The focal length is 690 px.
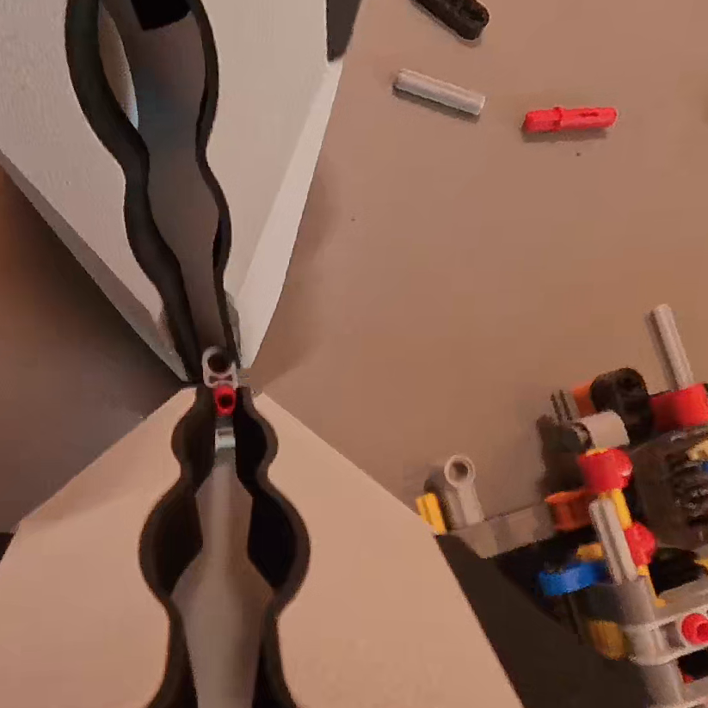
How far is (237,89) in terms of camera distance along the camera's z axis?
12.3 cm

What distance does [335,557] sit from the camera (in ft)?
0.291

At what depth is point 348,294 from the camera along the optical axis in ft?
0.585

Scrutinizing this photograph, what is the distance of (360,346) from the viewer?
6.91 inches
